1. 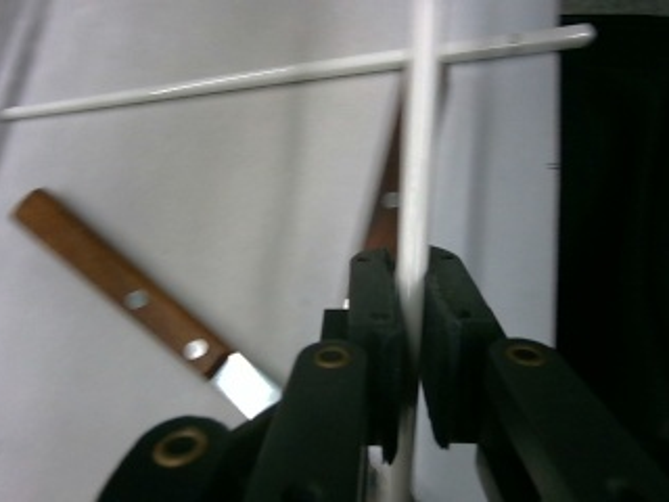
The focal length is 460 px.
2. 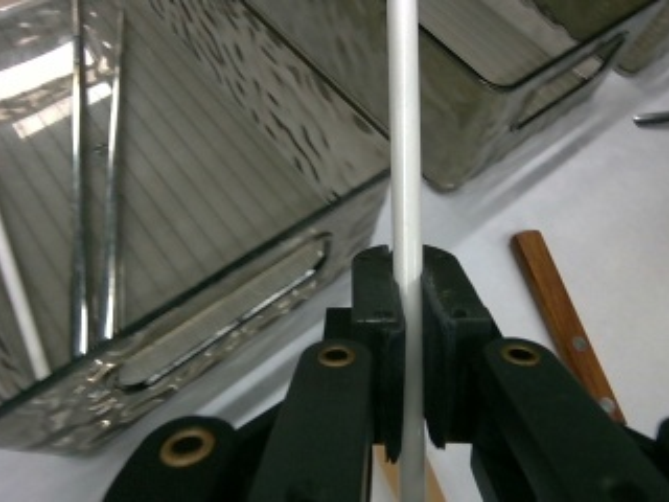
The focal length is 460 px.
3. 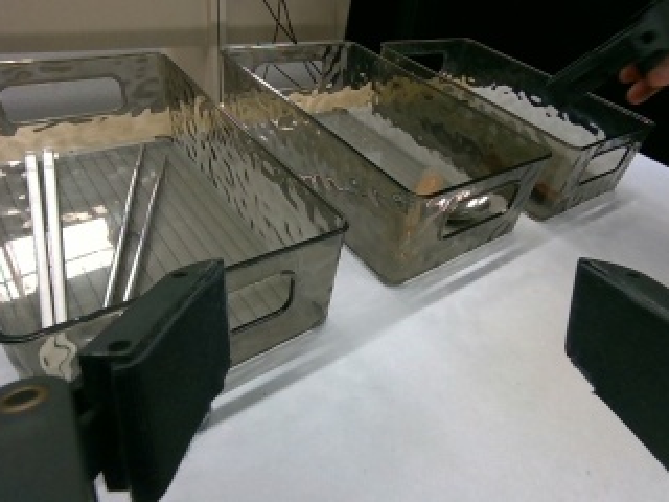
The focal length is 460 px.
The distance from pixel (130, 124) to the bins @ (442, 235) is 11.2 in.
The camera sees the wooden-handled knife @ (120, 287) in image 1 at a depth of 6.4 in.
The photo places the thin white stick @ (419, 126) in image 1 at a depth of 3.7 in.
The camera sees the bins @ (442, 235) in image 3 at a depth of 12.2 in.
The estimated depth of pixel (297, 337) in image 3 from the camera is 10.7 in.
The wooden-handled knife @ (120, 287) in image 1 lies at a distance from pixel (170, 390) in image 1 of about 1.6 in.
